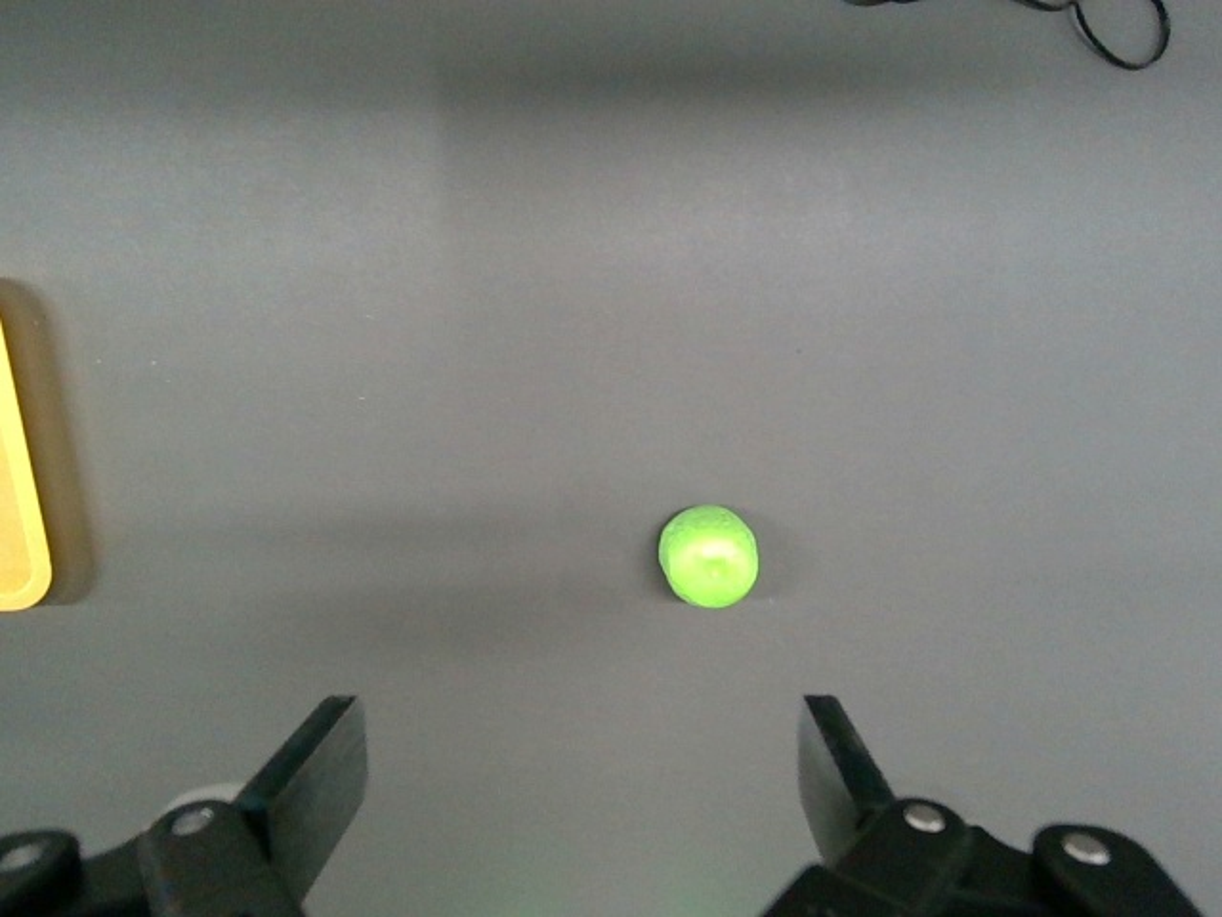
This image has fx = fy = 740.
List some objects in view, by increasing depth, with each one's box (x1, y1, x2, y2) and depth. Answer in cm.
1. green ball: [659, 504, 758, 608], 53.7 cm
2. yellow plastic tray: [0, 327, 52, 611], 60.2 cm

